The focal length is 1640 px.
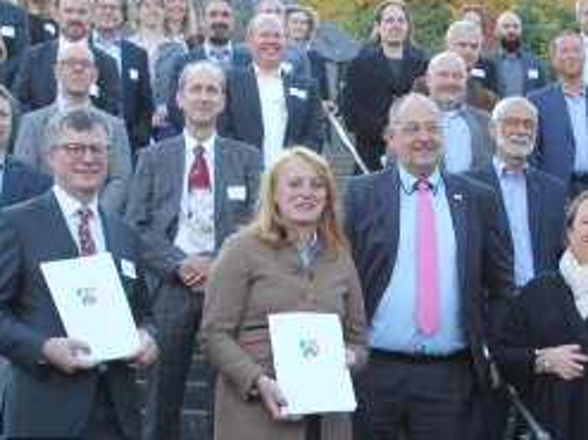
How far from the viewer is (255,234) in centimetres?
619

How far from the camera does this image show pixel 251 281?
612cm

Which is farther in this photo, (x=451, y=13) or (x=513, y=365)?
(x=451, y=13)

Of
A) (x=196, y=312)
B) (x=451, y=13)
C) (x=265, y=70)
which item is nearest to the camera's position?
(x=196, y=312)

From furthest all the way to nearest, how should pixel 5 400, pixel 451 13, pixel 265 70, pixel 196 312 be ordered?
pixel 451 13
pixel 265 70
pixel 196 312
pixel 5 400

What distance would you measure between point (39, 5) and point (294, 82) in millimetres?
2782

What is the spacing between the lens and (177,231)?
290 inches

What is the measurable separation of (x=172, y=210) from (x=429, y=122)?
1.29m

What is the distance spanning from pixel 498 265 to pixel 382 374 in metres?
0.74

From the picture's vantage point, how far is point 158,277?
23.5 ft

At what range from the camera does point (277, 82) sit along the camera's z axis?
30.6 feet

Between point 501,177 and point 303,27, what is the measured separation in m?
4.38

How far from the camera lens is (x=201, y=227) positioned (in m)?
7.38

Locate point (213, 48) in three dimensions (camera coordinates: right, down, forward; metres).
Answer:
(-0.54, -1.15, 11.14)

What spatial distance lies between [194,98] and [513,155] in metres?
1.51

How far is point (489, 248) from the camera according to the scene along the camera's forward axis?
6780mm

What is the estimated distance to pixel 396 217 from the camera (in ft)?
22.0

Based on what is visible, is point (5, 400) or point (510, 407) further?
point (510, 407)

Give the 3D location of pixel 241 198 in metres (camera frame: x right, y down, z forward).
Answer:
(-0.23, -0.10, 7.41)

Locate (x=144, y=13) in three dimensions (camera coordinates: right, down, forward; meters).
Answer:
(-1.02, -1.41, 11.35)

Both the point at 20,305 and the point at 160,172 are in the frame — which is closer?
the point at 20,305

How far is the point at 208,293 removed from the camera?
242 inches

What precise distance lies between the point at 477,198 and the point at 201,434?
217 centimetres
